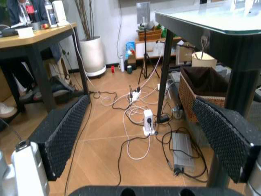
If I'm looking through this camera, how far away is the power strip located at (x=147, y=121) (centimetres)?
114

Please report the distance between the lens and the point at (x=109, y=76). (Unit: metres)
2.28

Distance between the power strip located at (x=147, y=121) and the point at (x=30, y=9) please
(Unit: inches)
52

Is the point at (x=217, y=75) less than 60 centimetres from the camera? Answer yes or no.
No.

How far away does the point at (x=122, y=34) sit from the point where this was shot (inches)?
94

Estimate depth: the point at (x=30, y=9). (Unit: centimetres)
123

